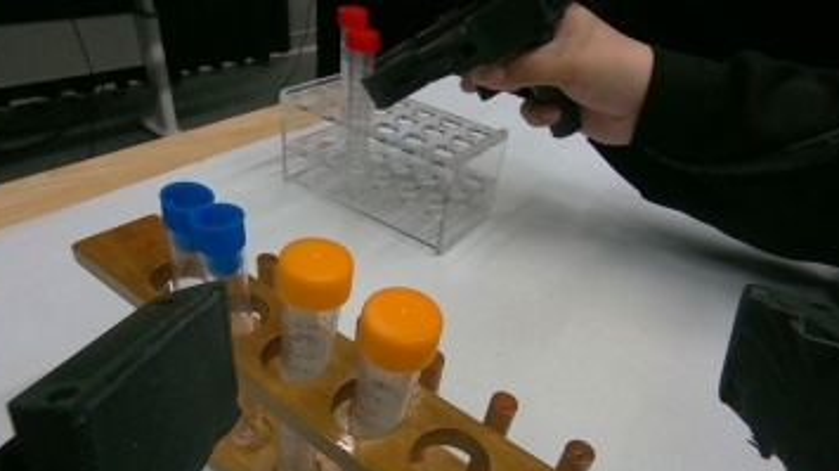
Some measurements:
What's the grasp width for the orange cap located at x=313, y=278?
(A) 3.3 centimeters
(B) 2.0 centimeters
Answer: (B) 2.0 centimeters
